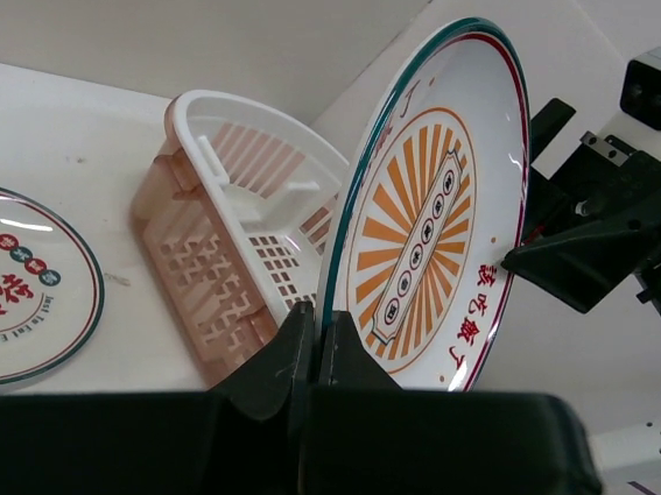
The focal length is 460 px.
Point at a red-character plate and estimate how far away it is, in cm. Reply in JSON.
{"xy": [35, 275], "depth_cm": 43.0}
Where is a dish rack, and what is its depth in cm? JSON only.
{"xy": [222, 231], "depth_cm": 42.2}
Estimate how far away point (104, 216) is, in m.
0.53
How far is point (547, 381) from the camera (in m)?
0.88
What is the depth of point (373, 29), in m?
0.88
